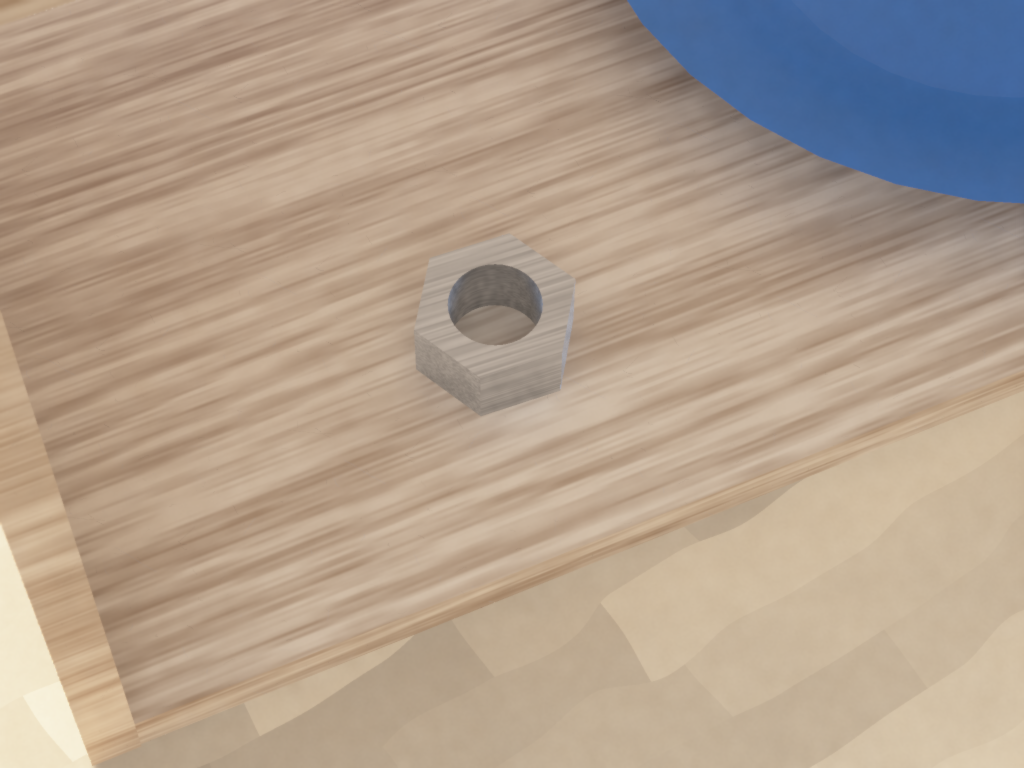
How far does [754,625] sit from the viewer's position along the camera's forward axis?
53.5 cm

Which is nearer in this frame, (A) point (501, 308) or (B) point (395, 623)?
(B) point (395, 623)

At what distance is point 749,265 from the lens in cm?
56.8

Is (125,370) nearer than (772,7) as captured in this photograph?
Yes

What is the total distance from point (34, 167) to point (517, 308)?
0.384 feet

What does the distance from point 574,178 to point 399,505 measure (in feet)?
0.304

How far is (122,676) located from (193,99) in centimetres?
14.6

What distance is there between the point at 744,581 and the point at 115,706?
0.447 feet

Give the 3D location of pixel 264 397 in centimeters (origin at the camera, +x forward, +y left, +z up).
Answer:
(55.0, 5.4, -0.3)

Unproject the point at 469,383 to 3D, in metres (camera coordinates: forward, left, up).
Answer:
(0.539, 0.009, 0.000)

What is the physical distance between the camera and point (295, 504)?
0.537 metres

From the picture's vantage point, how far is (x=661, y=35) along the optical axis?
56.9 cm

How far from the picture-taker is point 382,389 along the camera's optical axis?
1.808 ft

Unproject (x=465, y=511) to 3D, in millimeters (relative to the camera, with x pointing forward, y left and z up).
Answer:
(536, 10, -27)

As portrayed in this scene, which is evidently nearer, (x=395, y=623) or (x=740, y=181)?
(x=395, y=623)

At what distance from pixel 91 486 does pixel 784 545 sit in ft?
0.490

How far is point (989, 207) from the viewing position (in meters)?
0.576

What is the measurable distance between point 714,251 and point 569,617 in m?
0.092

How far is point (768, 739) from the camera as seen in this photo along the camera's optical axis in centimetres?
52.3

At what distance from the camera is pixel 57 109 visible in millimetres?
588

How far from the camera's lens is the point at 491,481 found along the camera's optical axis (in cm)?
54.0
